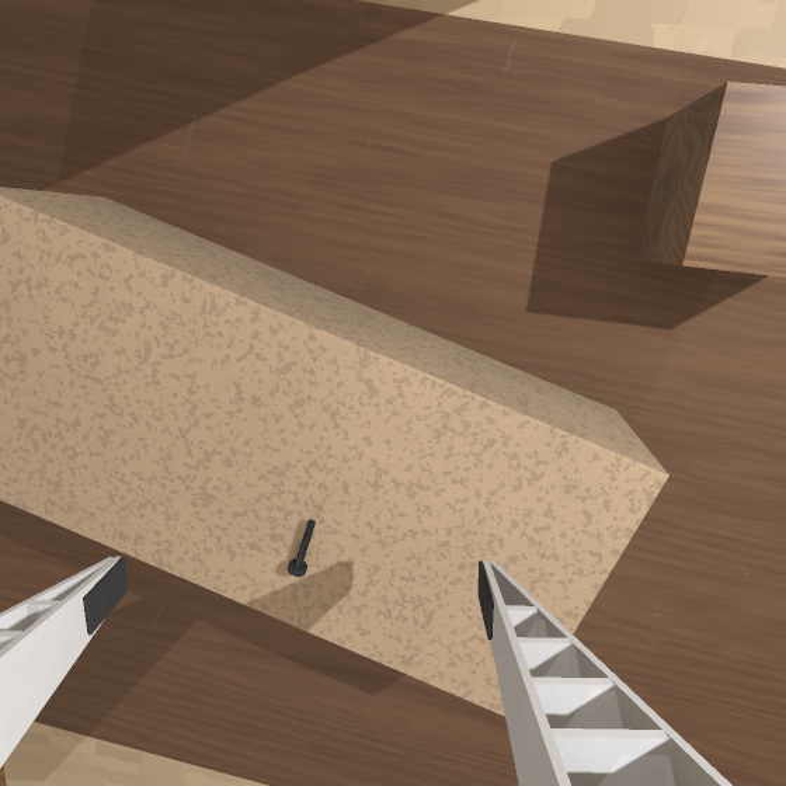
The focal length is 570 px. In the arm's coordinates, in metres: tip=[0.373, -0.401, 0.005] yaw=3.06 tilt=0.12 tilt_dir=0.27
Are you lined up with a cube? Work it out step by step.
Cube: at (722, 184)
Where the gripper would land: (341, 496)
Gap right in the image: about 0.122 m
Gap up in the image: about 0.107 m
Image right, in the arm's axes = (cos(yaw), sin(yaw)) = (cos(3.06), sin(3.06)) = (-0.997, 0.082)
Image up, in the arm's axes = (-sin(yaw), cos(yaw)) = (-0.082, -0.997)
Move = gap right * image right + gap up * image up = 0.122 * (-0.997, 0.082) + 0.107 * (-0.082, -0.997) = (-0.130, -0.097) m
New position = tip + move = (0.373, -0.401) + (-0.130, -0.097) = (0.243, -0.498) m
Distance to move = sqrt((-0.130)^2 + (-0.097)^2) = 0.162 m
Lined up (within 0.02 m)? 0.162 >= 0.02, so no
